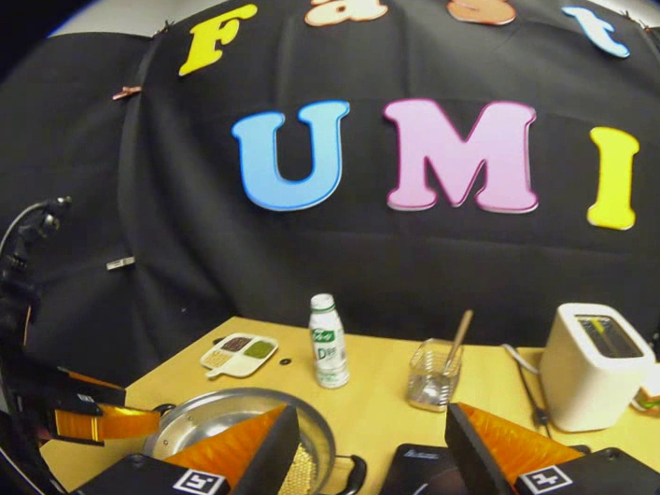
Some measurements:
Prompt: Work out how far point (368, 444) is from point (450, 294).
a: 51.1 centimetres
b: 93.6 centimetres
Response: a: 51.1 centimetres

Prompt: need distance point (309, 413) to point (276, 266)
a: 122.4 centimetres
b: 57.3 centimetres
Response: b: 57.3 centimetres

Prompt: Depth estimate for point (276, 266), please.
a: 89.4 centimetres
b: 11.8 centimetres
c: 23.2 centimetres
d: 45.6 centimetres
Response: a: 89.4 centimetres

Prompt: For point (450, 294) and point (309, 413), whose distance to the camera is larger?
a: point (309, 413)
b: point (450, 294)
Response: b: point (450, 294)

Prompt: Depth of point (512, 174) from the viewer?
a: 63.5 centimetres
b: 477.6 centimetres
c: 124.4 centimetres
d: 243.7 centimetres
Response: a: 63.5 centimetres

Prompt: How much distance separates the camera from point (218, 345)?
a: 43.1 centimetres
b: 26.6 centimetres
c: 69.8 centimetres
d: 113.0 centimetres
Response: c: 69.8 centimetres

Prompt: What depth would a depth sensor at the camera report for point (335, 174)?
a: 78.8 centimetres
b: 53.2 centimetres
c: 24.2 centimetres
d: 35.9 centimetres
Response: a: 78.8 centimetres

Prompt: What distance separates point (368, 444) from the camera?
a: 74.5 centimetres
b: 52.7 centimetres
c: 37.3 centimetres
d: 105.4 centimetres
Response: c: 37.3 centimetres

